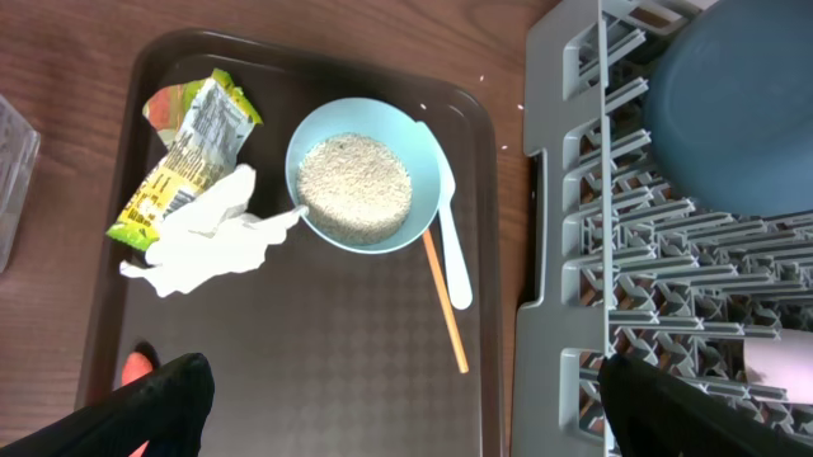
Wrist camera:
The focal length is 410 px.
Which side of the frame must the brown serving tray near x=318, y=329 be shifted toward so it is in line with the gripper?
Right
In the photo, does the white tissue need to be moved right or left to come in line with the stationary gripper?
Right
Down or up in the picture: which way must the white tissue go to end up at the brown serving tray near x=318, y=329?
Down
